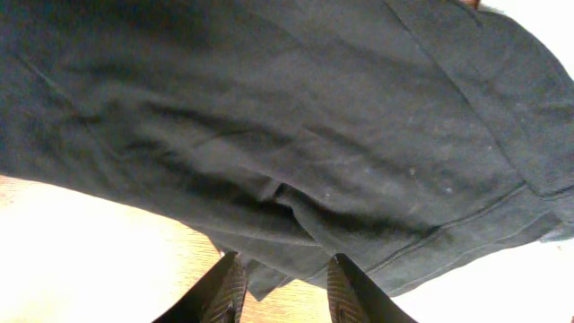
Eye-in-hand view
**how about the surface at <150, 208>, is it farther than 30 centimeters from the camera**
no

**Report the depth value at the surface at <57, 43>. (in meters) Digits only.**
0.194

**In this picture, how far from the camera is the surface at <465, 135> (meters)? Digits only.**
0.166

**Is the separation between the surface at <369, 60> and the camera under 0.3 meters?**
yes

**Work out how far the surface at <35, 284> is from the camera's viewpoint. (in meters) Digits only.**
0.264

